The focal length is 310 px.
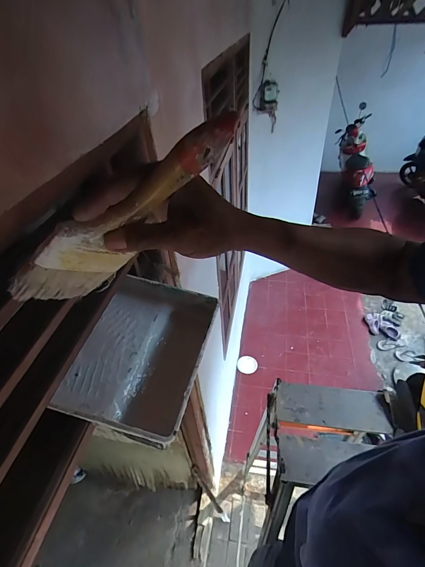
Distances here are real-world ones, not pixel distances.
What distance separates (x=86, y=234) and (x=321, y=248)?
0.718 feet

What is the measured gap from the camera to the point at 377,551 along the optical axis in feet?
0.784

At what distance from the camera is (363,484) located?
0.297m

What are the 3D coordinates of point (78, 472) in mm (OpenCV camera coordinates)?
(-892, 1252, 2038)

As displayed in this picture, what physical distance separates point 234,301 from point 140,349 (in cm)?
145.4

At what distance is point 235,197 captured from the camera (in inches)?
76.40

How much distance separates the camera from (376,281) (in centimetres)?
33.1

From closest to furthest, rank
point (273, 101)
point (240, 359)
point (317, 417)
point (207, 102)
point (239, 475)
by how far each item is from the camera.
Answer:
1. point (317, 417)
2. point (207, 102)
3. point (239, 475)
4. point (273, 101)
5. point (240, 359)

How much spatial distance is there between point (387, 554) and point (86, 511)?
7.623 feet

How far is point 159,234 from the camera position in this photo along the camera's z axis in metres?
0.226

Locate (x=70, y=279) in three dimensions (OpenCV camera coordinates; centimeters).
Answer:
(-11.6, -0.3, 25.2)

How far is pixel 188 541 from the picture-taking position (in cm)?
186.5

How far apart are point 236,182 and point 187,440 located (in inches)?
58.07

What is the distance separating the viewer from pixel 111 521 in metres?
1.947

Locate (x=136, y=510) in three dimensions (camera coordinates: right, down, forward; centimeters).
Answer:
(-49.2, 147.2, 199.0)

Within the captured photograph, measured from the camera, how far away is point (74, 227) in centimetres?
20.7

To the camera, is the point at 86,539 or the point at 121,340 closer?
the point at 121,340

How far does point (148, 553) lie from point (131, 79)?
7.857ft

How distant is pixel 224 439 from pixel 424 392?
4.699 ft

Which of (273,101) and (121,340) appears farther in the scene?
(273,101)

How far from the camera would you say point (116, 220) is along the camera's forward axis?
0.702 ft

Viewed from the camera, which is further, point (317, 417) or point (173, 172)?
point (317, 417)

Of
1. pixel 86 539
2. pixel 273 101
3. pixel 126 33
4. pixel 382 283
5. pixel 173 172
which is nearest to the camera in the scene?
pixel 173 172
